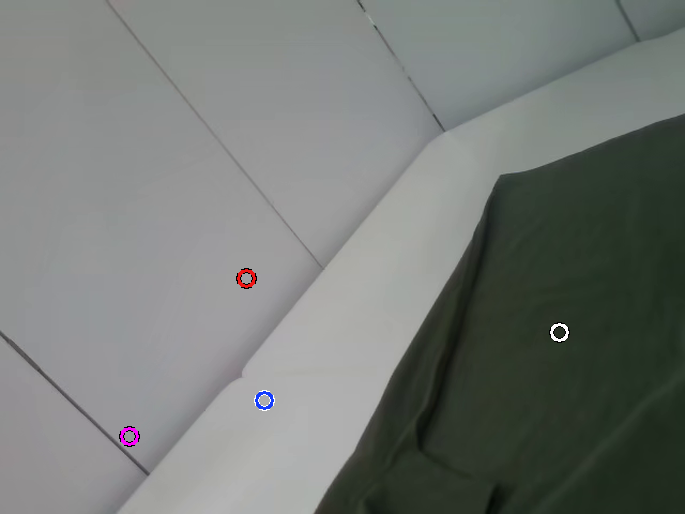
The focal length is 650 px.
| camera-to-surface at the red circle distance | 94.9 centimeters |
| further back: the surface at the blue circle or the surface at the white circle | the surface at the blue circle |
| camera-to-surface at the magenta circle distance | 81.5 centimeters |
